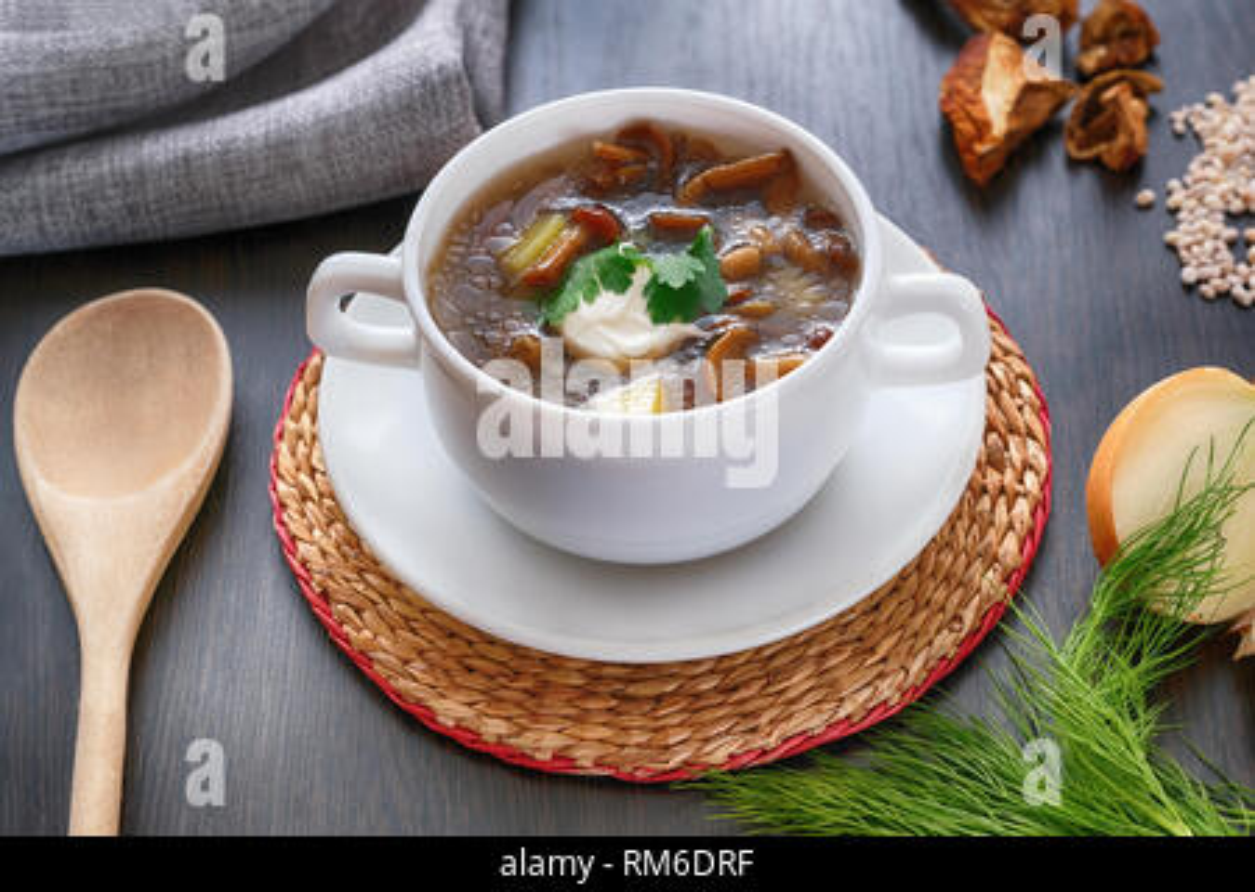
how wide would u say the dried mushroom at [997, 101] is
[mm] Roughly is fine.
34
The white ceramic soup bowl at [648, 475] — real length? [mm] Roughly is fine.
159
Let's figure out how wide the white saucer at [614, 595] is. [mm] Roughly is fine.
149
Would the white ceramic soup bowl at [648, 475] go between two walls 300 millimeters apart? True or false?
true
Is the white saucer at [614, 595] farther from the camera than the dried mushroom at [997, 101], or is it the other way around?
dried mushroom
